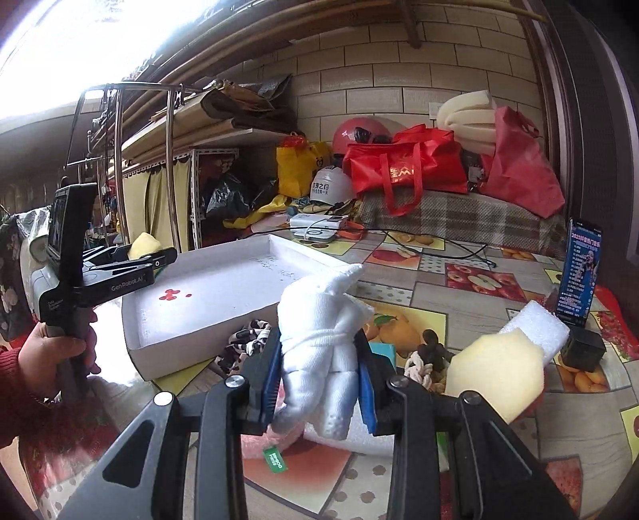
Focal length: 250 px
**Work out how far the spot at pixel (354, 169) is from the spot at pixel (264, 152).
(A) 13.1 in
(B) 54.9 in
(C) 6.4 in
(D) 26.8 in**
D

**Work out how far the spot at pixel (457, 329) is from the spot at pixel (302, 417).
(A) 20.1 in
(B) 10.0 in
(C) 5.0 in
(D) 40.5 in**
B

**Work out how far the spot at pixel (231, 189) is from the spot at pixel (485, 256).
(A) 39.6 in
(B) 26.6 in
(C) 59.0 in
(D) 17.9 in**
A

**Guess how far the spot at pixel (485, 256) is from the lens.
(A) 10.0 in
(B) 18.8 in**
B

**Checking: how far is the spot at pixel (231, 189) from my camera right now?
(A) 60.2 in
(B) 40.2 in**
B

